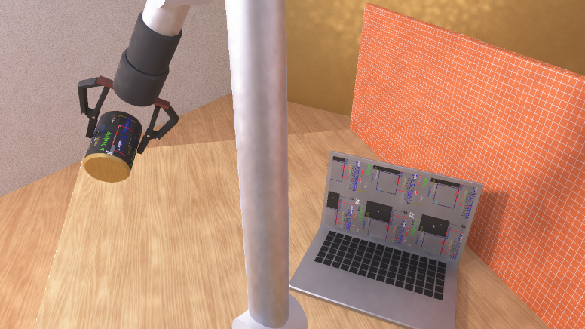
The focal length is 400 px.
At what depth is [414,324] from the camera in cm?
72.4

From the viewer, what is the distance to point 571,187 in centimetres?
67.2

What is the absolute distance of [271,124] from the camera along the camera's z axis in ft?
1.179

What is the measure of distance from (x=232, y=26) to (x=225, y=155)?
963 millimetres

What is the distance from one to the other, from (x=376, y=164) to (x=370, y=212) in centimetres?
11.7

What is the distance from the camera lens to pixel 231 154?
1278 mm

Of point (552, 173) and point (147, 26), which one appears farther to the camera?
point (552, 173)

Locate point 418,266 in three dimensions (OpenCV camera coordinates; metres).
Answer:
(0.269, 0.218, 0.853)

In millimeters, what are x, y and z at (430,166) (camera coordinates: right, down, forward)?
(359, 5, 1045)

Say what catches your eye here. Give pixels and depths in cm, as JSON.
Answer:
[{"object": "can", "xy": [113, 146], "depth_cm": 65.8}, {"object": "laptop", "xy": [390, 244], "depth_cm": 90.9}]

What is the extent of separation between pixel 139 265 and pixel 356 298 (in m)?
0.450

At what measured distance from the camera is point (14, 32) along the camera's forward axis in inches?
86.25

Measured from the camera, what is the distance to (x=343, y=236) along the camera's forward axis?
0.929m

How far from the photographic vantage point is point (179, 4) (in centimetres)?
48.6

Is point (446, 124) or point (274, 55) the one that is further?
point (446, 124)

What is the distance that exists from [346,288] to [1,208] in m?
2.282

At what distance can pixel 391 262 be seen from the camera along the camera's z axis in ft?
2.815
